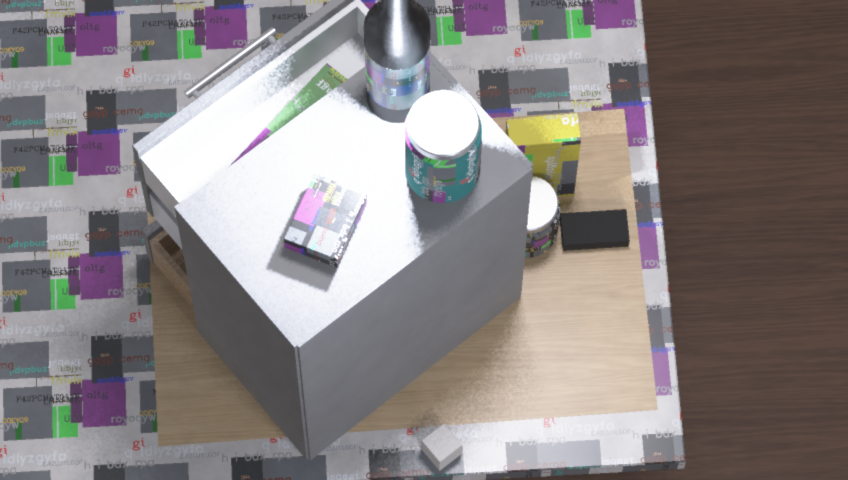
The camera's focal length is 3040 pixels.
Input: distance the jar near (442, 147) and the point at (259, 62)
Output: Approximately 32 cm
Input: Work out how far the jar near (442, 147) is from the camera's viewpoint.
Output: Approximately 344 cm
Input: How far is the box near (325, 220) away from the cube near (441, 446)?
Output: Approximately 46 cm
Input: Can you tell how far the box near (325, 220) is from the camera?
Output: Approximately 353 cm
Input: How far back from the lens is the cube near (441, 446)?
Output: Approximately 386 cm
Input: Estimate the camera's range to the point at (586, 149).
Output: Approximately 406 cm
